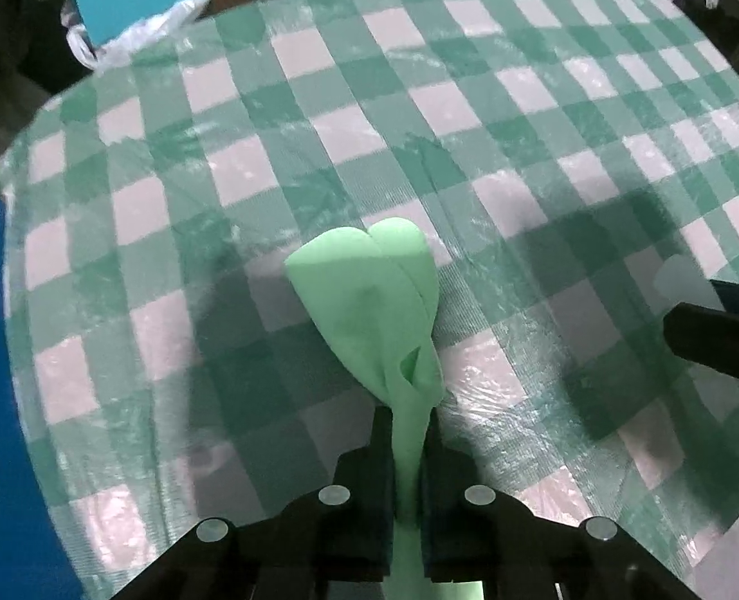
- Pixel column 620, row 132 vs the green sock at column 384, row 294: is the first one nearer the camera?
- no
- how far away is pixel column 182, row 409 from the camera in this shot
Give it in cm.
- 14.6 cm
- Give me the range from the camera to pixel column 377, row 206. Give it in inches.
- 7.1 in
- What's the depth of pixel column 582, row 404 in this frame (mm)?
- 151 mm
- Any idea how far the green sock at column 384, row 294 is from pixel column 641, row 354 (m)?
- 0.132 m
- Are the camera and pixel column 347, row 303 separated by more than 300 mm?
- no
